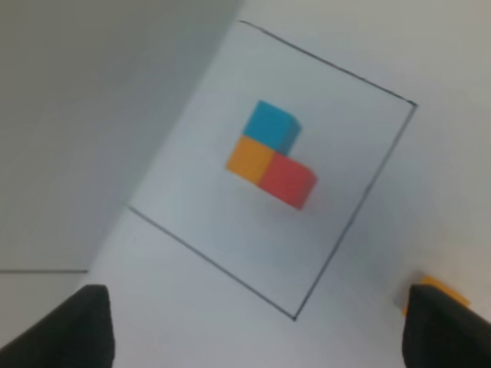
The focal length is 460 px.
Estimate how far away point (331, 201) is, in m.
0.471
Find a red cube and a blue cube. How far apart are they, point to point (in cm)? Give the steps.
Red cube: pixel (287, 180), depth ≈ 45.0 cm
Blue cube: pixel (273, 126), depth ≈ 46.1 cm
Offset across the image ≈ 5.5 cm
Depth offset = 46.1 - 45.0 = 1.1 cm
Straight-line distance = √(offset across the image² + depth offset²) = √(5.5² + 1.1²) = 5.6 cm
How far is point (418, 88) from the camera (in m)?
0.460
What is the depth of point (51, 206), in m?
0.441
